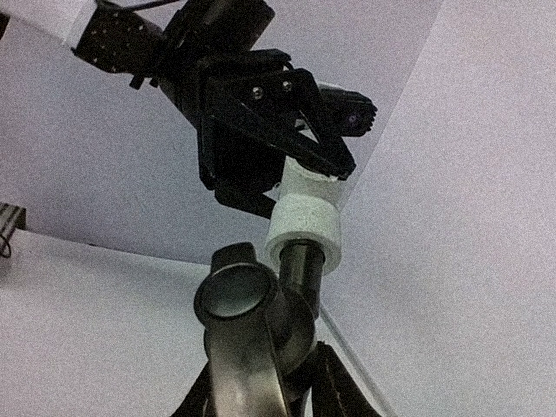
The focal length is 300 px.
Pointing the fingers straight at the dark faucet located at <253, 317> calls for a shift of 0.3 inches left and 1.4 inches up.
